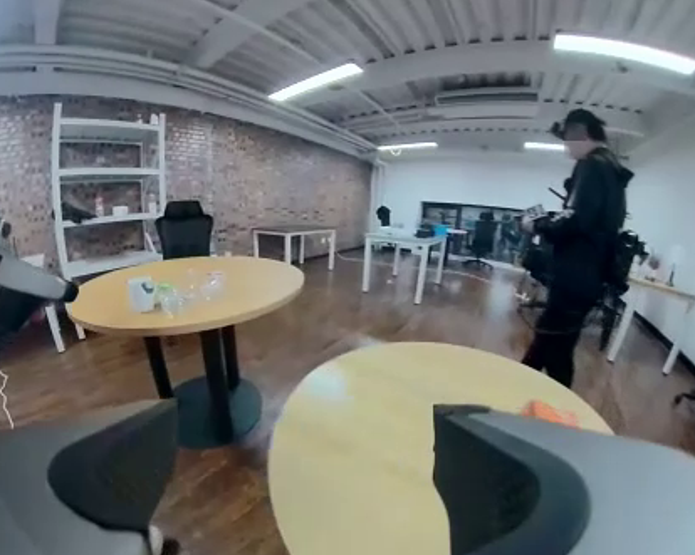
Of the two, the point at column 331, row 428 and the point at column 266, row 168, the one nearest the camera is the point at column 331, row 428.
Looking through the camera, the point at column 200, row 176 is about 2.83 m away.
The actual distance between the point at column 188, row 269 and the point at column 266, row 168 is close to 3.18 m.
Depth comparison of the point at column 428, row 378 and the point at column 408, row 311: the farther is the point at column 408, row 311.
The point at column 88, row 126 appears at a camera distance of 1.24 m.
